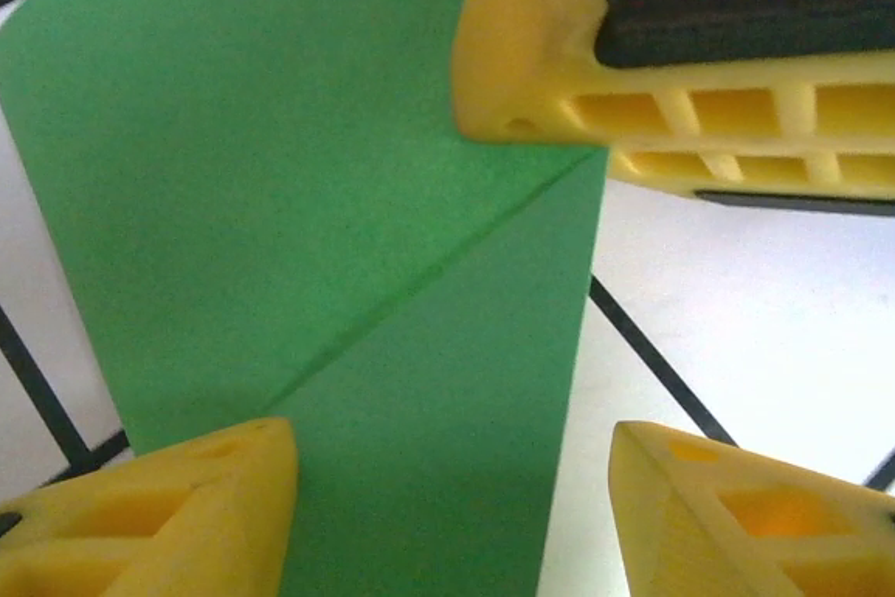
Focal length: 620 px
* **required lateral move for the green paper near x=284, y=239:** Left
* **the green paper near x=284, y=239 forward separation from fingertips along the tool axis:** 34 millimetres
